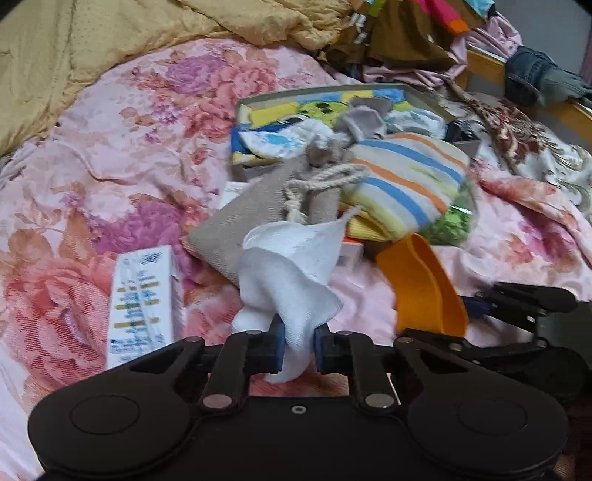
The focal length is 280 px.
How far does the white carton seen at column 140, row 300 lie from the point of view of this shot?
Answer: approximately 18 centimeters
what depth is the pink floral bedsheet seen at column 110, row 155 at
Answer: approximately 34 centimeters
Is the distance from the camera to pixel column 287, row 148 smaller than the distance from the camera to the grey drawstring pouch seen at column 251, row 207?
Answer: no
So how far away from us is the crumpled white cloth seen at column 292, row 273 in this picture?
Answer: approximately 13 centimeters
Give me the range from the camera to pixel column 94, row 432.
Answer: approximately 4 centimeters
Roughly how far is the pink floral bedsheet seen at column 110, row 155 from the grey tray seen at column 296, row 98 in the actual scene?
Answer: approximately 35 centimeters
